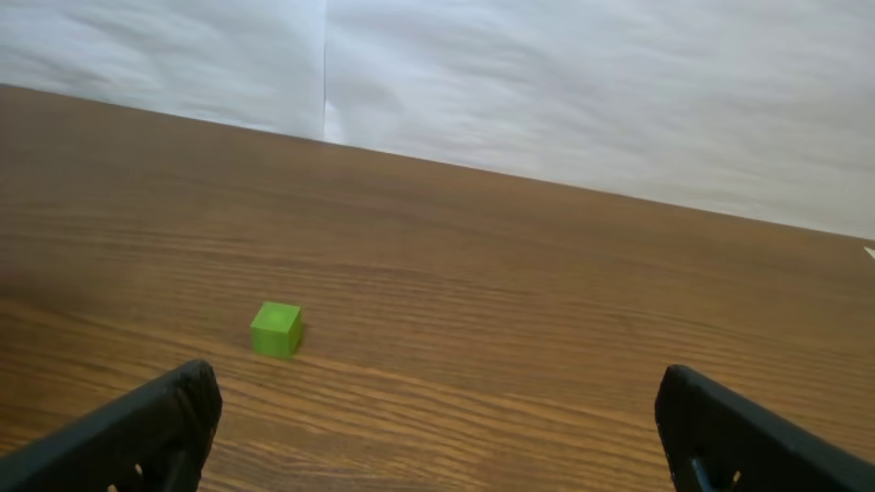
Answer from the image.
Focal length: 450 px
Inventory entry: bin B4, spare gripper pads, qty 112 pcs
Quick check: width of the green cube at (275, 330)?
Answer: Around 1.4 inches.
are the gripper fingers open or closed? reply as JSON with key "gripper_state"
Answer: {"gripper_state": "open"}
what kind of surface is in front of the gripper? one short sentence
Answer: It's a brown surface with a wood grain.
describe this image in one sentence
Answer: A small green cube sits on a brown wood-grain surface in front of a white backdrop, with two dark gripper fingers at the lower corners.
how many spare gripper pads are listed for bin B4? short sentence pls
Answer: Bin B4 lists 112 pcs of spare gripper pads.
